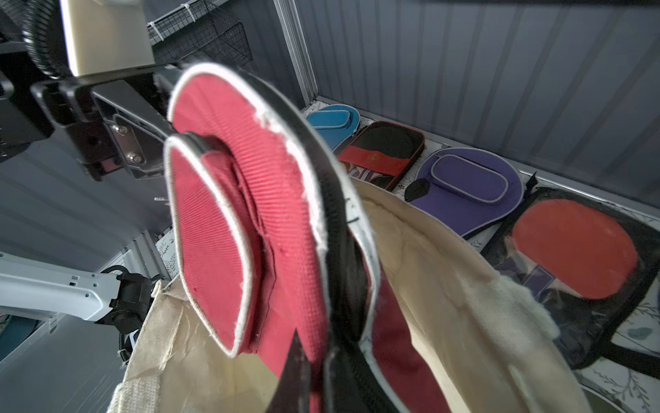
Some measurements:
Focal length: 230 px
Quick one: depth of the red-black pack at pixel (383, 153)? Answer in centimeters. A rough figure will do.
approx. 60 centimeters

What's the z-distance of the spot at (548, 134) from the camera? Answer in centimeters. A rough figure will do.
approx. 45 centimeters

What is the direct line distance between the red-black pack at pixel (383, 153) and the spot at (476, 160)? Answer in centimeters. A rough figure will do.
approx. 20 centimeters

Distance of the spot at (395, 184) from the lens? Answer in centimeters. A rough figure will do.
approx. 56 centimeters

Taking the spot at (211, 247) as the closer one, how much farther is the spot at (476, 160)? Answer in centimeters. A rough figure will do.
approx. 40 centimeters

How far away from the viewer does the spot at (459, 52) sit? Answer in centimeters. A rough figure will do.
approx. 46 centimeters

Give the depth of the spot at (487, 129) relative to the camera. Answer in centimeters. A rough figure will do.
approx. 53 centimeters

